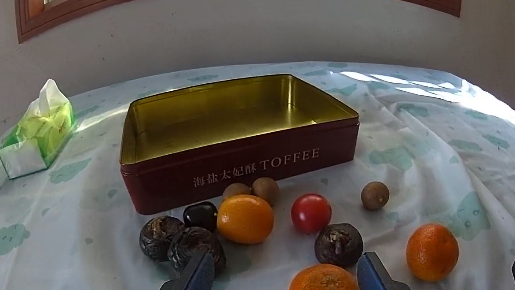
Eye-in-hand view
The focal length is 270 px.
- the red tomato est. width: 1.2 in
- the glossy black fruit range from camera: 7.5 in
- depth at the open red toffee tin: 8.2 in
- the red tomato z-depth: 7.6 in
